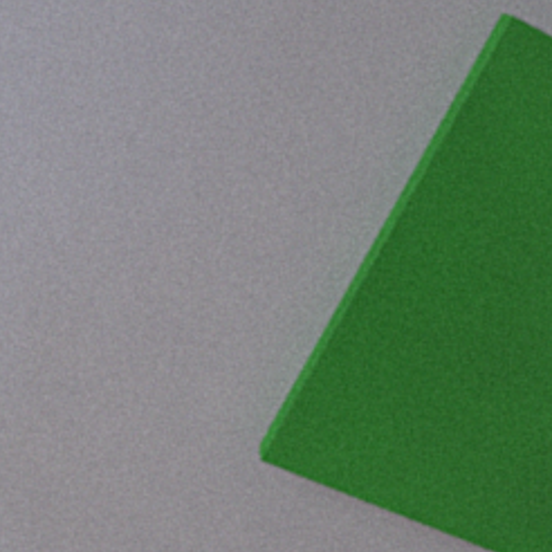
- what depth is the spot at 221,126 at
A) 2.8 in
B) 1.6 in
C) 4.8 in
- C) 4.8 in
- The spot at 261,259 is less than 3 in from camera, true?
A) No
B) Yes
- A) No
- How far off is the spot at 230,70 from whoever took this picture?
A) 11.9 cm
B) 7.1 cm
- A) 11.9 cm
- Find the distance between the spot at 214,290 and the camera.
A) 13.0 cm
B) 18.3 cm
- A) 13.0 cm
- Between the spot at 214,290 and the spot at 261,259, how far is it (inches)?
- 0.3 in
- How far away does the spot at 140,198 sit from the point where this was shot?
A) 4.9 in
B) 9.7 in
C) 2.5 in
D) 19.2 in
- A) 4.9 in
